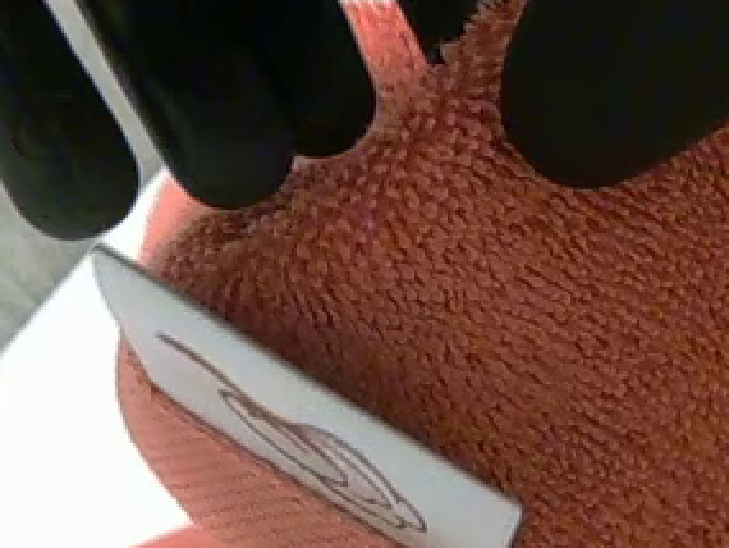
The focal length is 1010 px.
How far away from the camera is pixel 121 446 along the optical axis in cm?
34.6

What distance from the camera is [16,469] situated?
0.40 m

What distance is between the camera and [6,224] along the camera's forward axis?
564 millimetres

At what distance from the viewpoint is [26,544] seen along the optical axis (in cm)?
34.1

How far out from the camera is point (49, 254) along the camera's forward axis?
22.77 inches
